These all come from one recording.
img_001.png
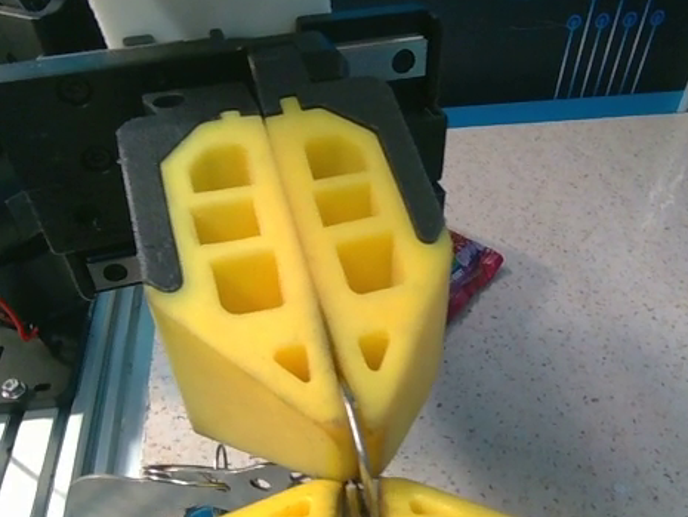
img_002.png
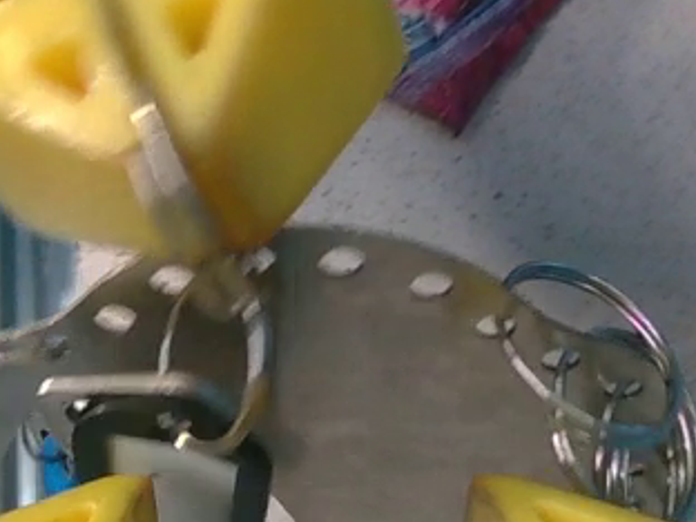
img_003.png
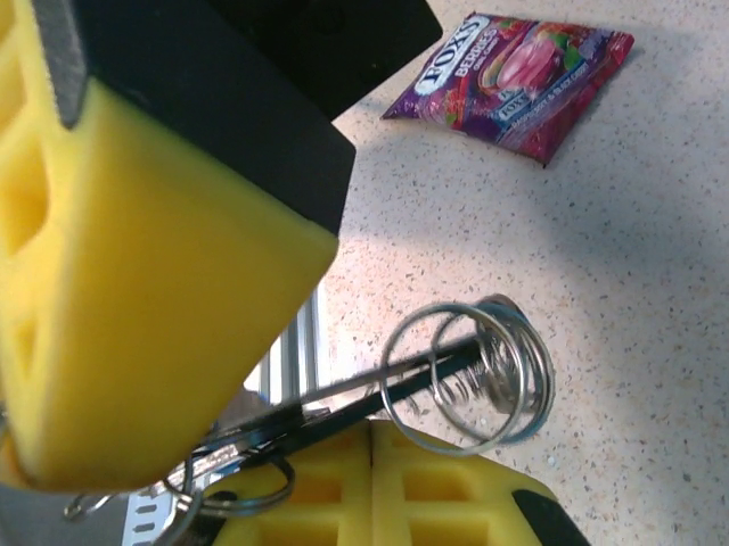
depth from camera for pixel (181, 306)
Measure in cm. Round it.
About 5 cm
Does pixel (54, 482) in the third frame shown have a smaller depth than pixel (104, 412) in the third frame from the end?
Yes
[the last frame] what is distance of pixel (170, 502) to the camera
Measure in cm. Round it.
About 31 cm
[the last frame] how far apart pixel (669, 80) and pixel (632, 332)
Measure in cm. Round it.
About 21 cm
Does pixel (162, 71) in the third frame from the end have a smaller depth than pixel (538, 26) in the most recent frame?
Yes
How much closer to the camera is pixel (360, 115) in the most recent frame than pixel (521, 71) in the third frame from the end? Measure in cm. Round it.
30 cm
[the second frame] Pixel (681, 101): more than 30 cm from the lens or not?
Yes
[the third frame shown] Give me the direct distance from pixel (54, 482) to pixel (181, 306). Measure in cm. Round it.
About 2 cm
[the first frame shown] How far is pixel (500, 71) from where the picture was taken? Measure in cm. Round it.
About 73 cm
